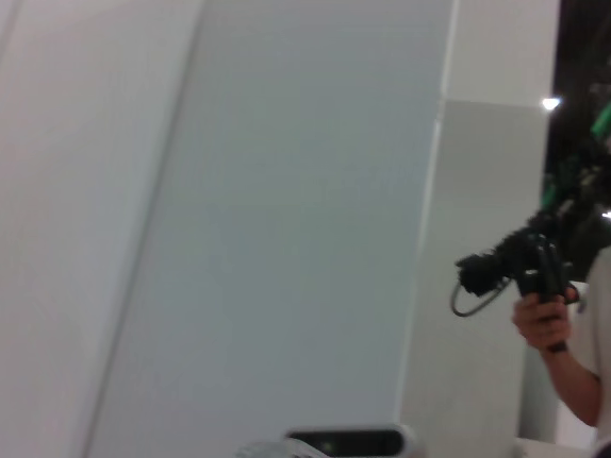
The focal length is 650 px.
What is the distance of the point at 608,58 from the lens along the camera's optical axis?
4718 mm

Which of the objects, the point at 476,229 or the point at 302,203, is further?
the point at 476,229

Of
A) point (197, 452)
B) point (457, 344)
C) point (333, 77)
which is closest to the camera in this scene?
point (197, 452)

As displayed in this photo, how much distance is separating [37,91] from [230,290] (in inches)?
14.37

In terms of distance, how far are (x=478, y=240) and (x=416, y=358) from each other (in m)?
0.427

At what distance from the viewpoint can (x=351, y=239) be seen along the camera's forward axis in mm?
892

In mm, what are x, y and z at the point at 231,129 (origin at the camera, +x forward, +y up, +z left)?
(949, 147, 108)

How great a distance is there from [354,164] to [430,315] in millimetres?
1201

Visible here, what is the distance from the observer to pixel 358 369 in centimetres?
84.2

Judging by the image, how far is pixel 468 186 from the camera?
213.2cm

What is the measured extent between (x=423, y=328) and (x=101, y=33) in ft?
4.942

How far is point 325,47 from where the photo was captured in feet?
3.222

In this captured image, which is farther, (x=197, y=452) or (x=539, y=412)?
(x=539, y=412)

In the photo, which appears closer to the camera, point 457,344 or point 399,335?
point 399,335

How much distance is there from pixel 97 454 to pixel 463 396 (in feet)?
4.464

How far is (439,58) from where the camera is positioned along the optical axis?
0.972 m

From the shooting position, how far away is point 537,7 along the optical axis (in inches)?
90.75

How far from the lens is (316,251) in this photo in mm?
889

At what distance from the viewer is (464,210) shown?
211.0 cm

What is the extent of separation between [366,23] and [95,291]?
55.9cm

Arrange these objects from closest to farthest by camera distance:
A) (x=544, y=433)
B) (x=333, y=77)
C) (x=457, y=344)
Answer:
(x=333, y=77)
(x=457, y=344)
(x=544, y=433)

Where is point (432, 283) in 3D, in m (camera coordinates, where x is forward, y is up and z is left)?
(2.054, -0.172, -0.401)

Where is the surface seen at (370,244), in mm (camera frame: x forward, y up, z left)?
(890, -22, -90)
